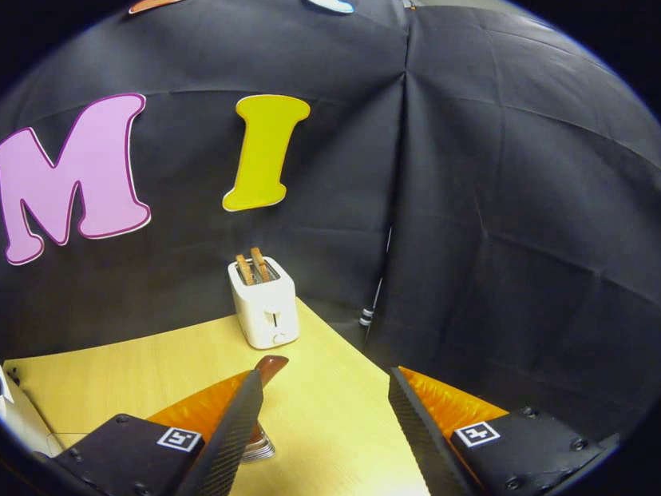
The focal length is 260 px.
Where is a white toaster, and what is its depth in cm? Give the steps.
Pixel: (266, 299)
Edges: (235, 308), (295, 295)
Apparent size = sqrt((295 - 235)^2 + (308 - 295)^2) = 61 px
Real size: about 12.7 cm
Depth = focal length * real size / apparent size = 260 * 12.7 / 61 = 54.1 cm
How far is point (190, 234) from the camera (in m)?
0.50
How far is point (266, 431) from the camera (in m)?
0.34
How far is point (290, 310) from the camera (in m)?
0.54
